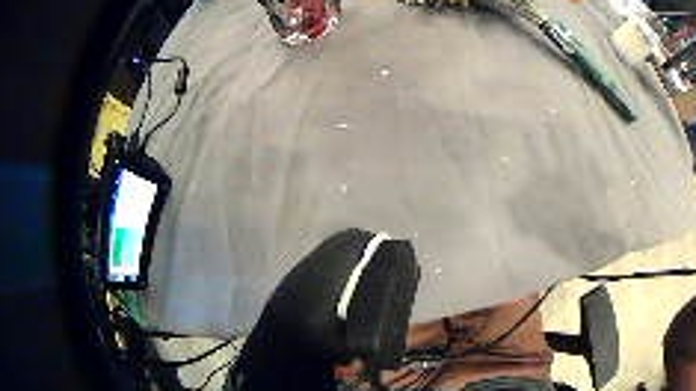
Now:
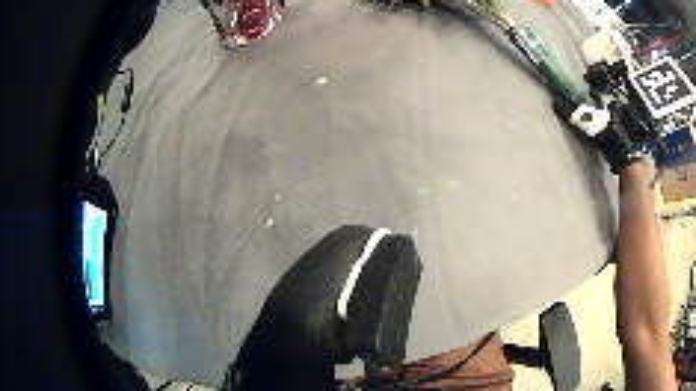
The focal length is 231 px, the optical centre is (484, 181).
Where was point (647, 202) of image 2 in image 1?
moved
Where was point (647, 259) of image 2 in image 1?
moved
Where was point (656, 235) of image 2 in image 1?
[693, 214]
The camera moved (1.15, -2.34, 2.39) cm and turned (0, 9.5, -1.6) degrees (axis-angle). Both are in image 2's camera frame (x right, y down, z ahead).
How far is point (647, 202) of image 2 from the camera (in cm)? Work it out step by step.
Match in image 1: it moved, so can't triangulate
Estimated depth ≈ 30.6 cm
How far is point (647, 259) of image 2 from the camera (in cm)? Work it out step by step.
Match in image 1: it moved, so can't triangulate
Estimated depth ≈ 27.2 cm
